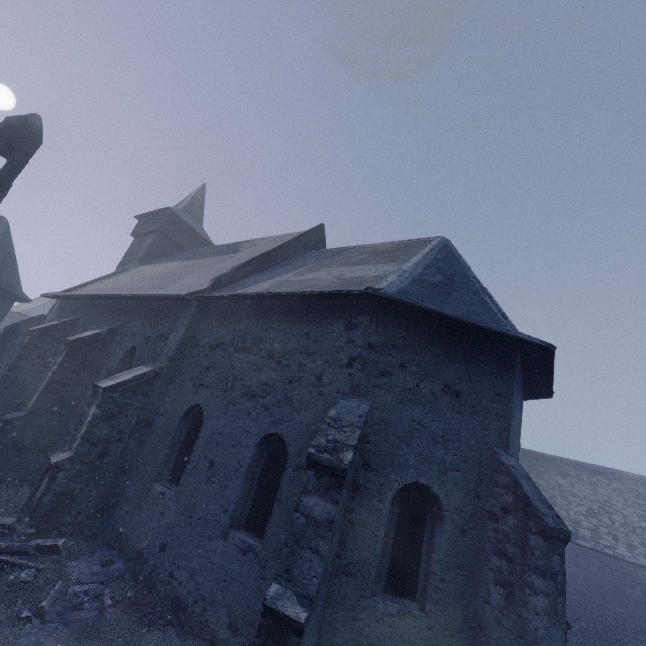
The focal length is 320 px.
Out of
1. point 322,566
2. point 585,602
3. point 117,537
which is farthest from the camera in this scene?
point 585,602

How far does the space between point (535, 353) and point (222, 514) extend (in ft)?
24.4

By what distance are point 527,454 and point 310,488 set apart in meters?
34.1

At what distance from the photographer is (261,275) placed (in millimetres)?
11695

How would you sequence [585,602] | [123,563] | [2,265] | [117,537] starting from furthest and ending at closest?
[2,265], [585,602], [117,537], [123,563]

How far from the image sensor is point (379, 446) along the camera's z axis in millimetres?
6113

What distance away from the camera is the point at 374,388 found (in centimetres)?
645

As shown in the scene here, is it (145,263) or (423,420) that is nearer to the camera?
(423,420)

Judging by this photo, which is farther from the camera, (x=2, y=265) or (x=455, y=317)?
(x=2, y=265)

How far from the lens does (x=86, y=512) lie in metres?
7.98

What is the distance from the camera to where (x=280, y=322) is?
827 centimetres

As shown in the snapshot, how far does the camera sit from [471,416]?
6504 mm

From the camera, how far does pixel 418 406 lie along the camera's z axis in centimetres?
644

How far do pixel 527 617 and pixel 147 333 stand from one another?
11.5m

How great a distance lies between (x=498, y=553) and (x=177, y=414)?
7.83 metres

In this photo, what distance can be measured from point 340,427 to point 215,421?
12.5ft

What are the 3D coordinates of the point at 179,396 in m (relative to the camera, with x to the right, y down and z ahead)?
(-4.05, 2.06, 9.09)

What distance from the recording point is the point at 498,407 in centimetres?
662

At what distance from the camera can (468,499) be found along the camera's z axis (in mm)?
6012

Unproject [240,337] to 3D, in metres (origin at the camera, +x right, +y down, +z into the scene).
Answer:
(-2.25, 0.40, 8.82)

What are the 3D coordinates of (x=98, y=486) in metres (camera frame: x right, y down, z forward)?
(-5.68, 4.12, 8.17)

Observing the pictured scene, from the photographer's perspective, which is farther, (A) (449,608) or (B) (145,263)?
(B) (145,263)

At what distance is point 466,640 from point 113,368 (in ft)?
38.3
